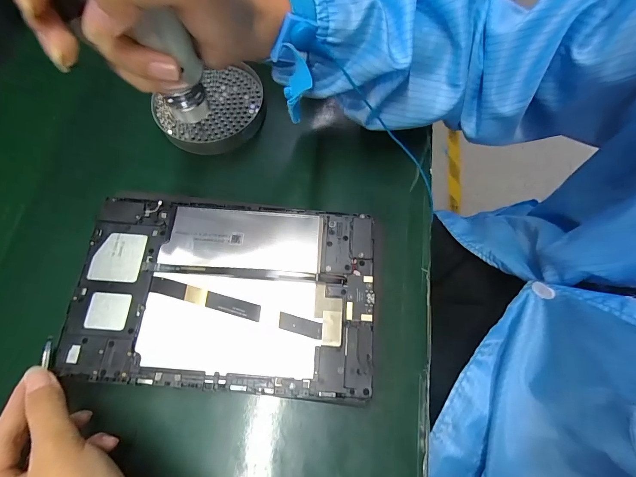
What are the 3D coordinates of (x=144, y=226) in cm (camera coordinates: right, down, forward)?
(-15.1, -1.1, 29.1)

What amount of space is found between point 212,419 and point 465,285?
0.348 meters

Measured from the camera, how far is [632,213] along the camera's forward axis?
224 millimetres

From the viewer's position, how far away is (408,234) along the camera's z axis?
32.3 cm

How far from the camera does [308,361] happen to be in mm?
254

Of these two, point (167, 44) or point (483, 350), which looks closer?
point (167, 44)

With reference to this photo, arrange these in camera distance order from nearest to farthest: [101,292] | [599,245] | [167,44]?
[167,44], [599,245], [101,292]

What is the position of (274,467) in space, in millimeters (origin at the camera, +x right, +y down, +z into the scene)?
(-33, 172, 251)

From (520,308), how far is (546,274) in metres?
0.048

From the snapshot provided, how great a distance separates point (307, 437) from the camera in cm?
26.1

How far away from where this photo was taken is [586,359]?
0.852ft

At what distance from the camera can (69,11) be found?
0.155 meters

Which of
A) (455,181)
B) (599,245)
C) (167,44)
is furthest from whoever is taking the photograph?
(455,181)

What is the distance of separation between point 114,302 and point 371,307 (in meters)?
0.207

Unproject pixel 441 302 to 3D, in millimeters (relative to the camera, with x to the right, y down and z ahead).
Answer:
(159, 82, 430)

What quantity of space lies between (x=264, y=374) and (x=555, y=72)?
12.57 inches

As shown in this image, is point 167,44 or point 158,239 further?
point 158,239

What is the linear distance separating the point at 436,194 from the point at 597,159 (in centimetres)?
87.0

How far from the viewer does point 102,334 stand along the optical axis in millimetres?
260

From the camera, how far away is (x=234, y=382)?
0.817 feet

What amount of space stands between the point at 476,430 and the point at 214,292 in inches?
12.82

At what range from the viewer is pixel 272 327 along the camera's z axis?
26.3cm

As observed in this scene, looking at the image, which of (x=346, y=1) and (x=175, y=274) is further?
(x=175, y=274)
